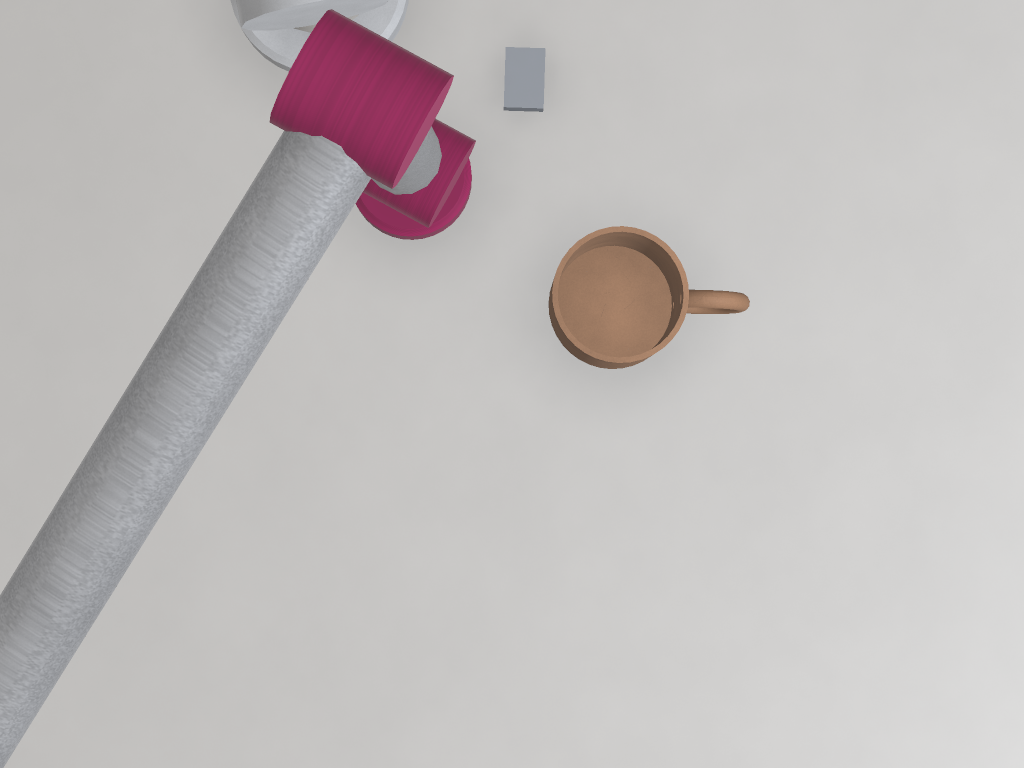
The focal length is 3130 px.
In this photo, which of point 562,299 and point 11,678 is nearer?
point 11,678

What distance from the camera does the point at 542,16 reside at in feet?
5.890

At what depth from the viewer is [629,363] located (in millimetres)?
1701

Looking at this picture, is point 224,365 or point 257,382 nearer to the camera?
point 224,365

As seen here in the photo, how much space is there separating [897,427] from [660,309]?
0.497 feet

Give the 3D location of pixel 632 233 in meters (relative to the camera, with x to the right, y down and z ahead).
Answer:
(0.065, -0.081, 1.682)

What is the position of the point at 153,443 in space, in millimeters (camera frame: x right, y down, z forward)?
(-150, 25, 1309)

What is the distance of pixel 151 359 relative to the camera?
4.297 feet

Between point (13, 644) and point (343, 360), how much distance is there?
48.1cm

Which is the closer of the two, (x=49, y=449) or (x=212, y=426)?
(x=212, y=426)

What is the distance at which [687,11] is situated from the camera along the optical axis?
5.892 ft

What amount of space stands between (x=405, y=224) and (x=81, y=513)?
474 millimetres

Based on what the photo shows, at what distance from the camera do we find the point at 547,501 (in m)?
1.789

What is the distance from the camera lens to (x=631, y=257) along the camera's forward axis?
70.40 inches

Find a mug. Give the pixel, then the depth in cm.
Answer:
(626, 297), 178.8 cm

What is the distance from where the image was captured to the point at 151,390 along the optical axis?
4.285 feet

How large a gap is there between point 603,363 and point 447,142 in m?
0.159

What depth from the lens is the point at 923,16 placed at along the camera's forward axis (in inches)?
70.73
